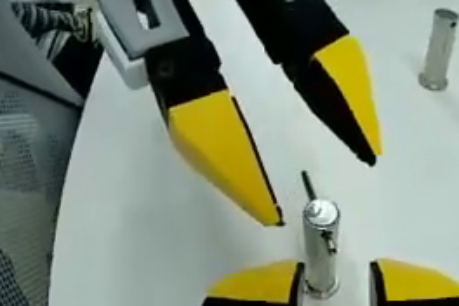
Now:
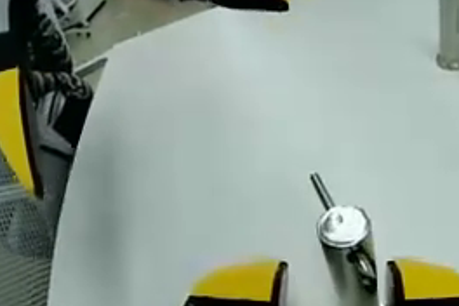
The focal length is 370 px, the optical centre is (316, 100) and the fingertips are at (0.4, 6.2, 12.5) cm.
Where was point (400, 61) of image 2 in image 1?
[387, 72]
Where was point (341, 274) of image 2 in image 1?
[314, 248]
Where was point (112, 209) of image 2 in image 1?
[119, 171]
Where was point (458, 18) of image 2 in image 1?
[444, 48]
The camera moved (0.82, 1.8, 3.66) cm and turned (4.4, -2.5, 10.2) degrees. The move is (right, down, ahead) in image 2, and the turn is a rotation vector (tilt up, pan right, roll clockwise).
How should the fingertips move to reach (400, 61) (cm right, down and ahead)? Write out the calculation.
In image 1: (387, 72)
Lens distortion: small
Without the rotation = (387, 72) rotated by (-4.4, 2.5, -10.2) degrees = (400, 87)
Parallax in y = 87 - 61 = 26 px
Pixels from centre = 87 - 100 = -13 px
Depth = (focal length × move down - pixels from centre × move ahead) / parallax = (370 × 1.8 - (-13) × 3.66) / 26 = (666 - (-47.58)) / 26 = 713.58 / 26 = 27.4 cm
Right of the camera ≈ 6.4 cm
Down from the camera ≈ -3.0 cm
Offset = (right, down, depth) - fingertips = (6.4, -3.0, 27.4) - (0.4, 6.2, 12.5) = (6.0, -9.2, 14.9) cm
Would the fingertips close on that exact spot? no
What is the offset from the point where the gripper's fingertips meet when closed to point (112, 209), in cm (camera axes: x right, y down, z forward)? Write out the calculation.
In image 1: (119, 171)
Lens distortion: too large to triangulate
Estimated depth ≈ 18.9 cm
Right of the camera ≈ -12.2 cm
Down from the camera ≈ 6.5 cm
Offset = (right, down, depth) - fingertips = (-12.2, 6.5, 18.9) - (0.4, 6.2, 12.5) = (-12.6, 0.3, 6.4) cm
Would the fingertips close on that exact spot? no
